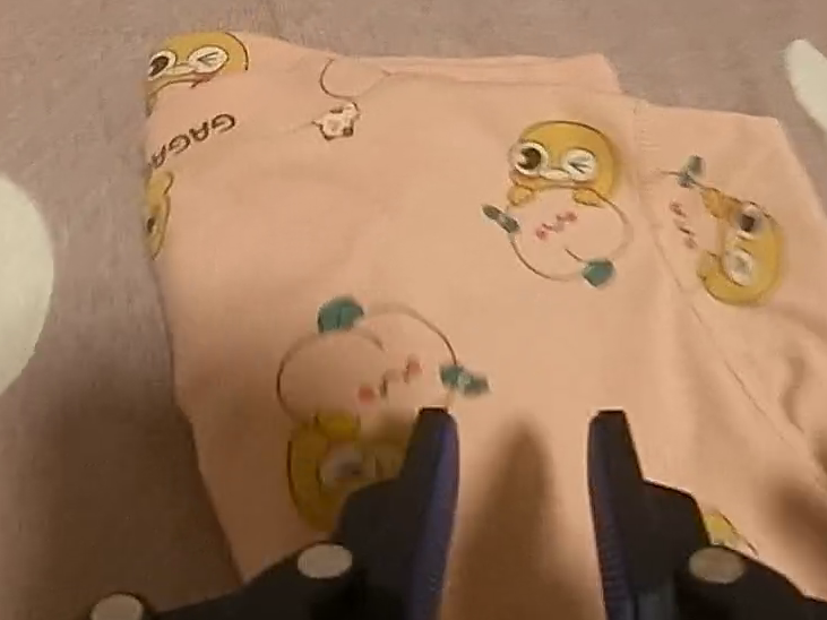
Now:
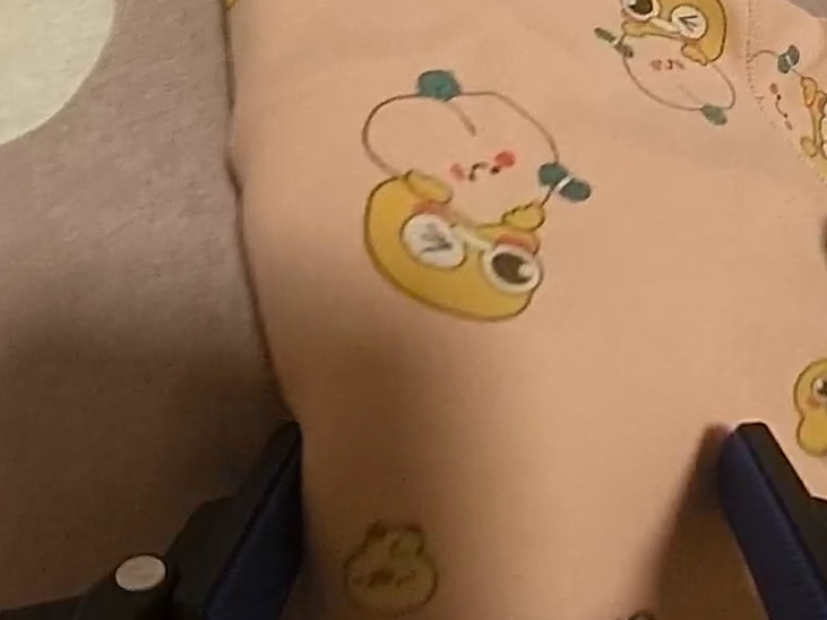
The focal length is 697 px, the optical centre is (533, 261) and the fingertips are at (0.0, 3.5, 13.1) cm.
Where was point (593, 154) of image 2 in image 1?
[486, 346]
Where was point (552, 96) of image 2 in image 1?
[444, 296]
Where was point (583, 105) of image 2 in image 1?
[473, 298]
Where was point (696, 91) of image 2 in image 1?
[584, 248]
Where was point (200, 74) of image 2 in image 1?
[139, 318]
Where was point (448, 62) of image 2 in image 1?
[345, 287]
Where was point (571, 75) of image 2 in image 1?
[460, 268]
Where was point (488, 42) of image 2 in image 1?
[380, 254]
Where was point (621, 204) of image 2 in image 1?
[517, 390]
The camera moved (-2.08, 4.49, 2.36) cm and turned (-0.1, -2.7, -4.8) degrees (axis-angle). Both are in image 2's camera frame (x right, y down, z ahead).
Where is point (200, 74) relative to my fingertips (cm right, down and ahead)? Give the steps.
Match in image 1: (139, 318)
Lens distortion: too large to triangulate
Depth by eye ≈ 13.0 cm
Right of the camera ≈ -7.0 cm
Down from the camera ≈ -3.9 cm
From the fingertips = (right, down, depth) - fingertips = (-7.0, -3.9, 13.0) - (0.0, 3.5, 13.1) = (-7.0, -7.4, -0.1) cm
Between the fingers? no
